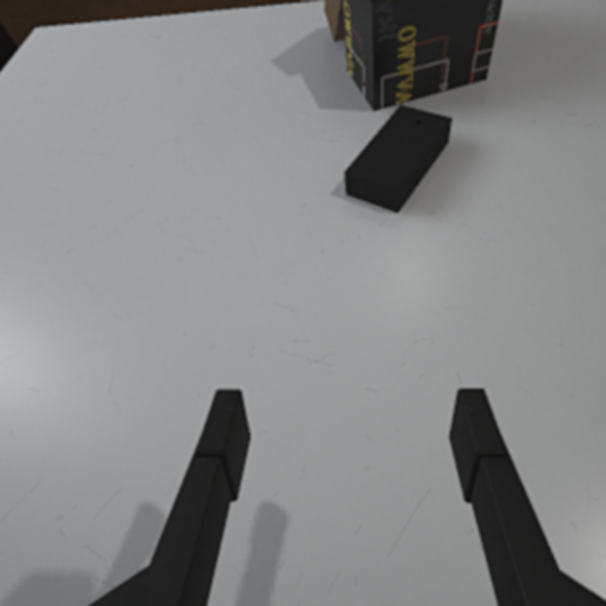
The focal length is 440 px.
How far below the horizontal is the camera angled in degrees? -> 55°
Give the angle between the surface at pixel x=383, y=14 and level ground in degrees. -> 90°
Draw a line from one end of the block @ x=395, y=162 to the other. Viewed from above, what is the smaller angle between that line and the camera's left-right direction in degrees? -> 56°
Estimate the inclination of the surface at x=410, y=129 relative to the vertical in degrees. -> 89°
